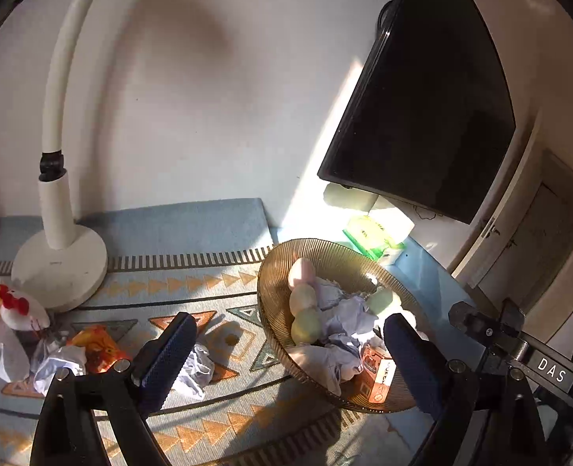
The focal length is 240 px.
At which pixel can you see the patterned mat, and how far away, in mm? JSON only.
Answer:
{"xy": [196, 433], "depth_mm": 148}

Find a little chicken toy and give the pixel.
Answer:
[17, 313]

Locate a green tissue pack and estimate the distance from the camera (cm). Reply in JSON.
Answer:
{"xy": [373, 232], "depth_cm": 53.0}

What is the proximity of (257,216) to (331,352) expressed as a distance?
27.1 centimetres

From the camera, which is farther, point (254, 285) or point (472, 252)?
point (472, 252)

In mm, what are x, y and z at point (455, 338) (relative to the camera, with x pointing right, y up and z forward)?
(367, -222, 393)

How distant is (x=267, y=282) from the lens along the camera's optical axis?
0.894 feet

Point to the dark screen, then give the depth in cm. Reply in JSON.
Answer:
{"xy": [421, 114], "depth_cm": 33.5}

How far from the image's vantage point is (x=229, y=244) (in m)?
0.383

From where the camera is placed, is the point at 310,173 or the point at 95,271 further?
the point at 310,173

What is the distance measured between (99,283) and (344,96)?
0.472 meters

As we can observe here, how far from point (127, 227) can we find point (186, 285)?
14.0cm

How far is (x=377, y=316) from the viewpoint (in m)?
0.259

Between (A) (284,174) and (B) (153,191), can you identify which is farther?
(A) (284,174)

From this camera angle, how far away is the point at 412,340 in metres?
0.080

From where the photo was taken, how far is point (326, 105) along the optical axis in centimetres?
37.7

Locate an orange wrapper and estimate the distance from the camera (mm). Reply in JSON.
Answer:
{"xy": [97, 349], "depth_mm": 151}

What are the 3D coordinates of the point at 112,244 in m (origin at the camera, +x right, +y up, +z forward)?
(-0.253, -0.012, 0.285)

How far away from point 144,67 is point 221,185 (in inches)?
8.94

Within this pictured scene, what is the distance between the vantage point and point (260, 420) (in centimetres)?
18.1

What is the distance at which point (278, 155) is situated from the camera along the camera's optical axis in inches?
15.69

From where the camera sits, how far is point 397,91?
0.289 metres
